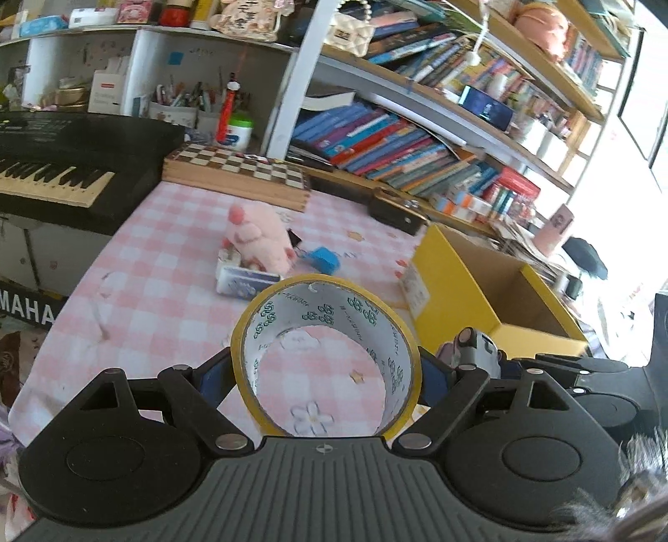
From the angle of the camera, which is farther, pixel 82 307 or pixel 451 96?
pixel 451 96

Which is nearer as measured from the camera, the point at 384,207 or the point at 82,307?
the point at 82,307

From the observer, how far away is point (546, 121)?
0.642 meters

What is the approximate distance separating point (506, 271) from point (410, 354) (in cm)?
47.9

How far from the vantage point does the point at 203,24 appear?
1.544 feet

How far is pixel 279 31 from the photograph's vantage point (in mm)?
517

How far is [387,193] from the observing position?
69.4 cm

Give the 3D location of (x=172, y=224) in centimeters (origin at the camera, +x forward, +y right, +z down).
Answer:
(41.8, -22.0, -7.9)

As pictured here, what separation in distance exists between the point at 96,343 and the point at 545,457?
31.9 centimetres

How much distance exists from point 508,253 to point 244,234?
0.767m

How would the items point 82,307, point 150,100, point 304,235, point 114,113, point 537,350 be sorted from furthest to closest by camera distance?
point 150,100, point 114,113, point 304,235, point 537,350, point 82,307

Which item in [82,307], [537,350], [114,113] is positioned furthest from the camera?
[114,113]

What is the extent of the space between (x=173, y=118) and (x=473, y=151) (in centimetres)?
87.0

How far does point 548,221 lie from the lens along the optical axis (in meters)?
0.735

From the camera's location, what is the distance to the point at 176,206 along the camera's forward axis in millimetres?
458

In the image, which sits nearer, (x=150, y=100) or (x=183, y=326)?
(x=183, y=326)

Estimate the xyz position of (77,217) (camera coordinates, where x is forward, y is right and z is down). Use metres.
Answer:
(0.359, -0.370, -0.091)

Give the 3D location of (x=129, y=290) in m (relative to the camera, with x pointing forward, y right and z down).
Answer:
(0.295, -0.211, 0.014)

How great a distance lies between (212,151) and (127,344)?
46.6cm

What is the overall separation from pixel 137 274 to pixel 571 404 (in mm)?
385

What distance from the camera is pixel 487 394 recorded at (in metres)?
0.079

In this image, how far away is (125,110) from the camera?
584 millimetres

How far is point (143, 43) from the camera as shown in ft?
1.622
